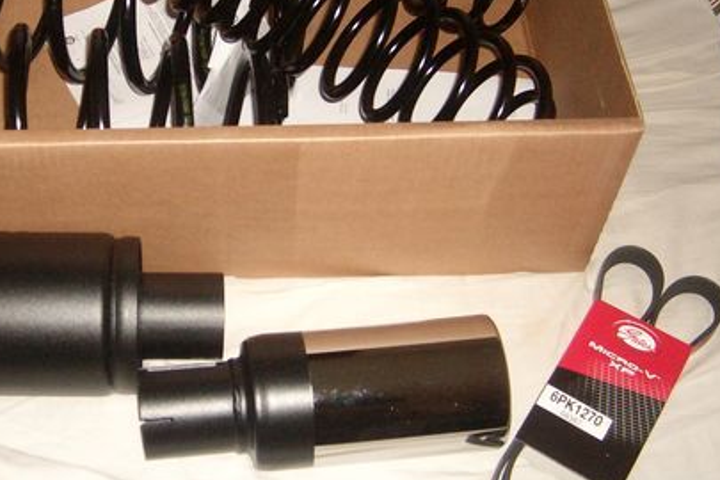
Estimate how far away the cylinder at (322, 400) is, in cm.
87.9
